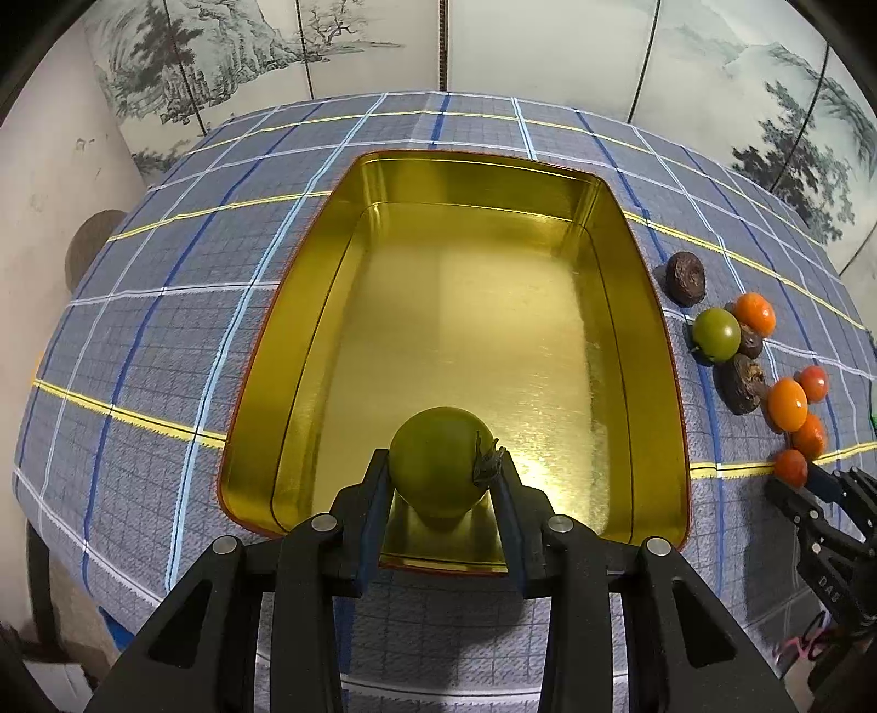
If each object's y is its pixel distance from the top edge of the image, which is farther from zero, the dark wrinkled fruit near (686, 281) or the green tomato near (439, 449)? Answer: The green tomato.
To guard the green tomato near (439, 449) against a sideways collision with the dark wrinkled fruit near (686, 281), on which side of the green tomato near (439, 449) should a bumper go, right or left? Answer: Right.
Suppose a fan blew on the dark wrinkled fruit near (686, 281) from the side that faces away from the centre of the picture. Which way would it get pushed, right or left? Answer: Left.
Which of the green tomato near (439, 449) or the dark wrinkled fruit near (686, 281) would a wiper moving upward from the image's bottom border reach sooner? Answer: The green tomato.
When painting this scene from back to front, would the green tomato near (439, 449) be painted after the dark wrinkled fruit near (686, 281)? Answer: Yes.
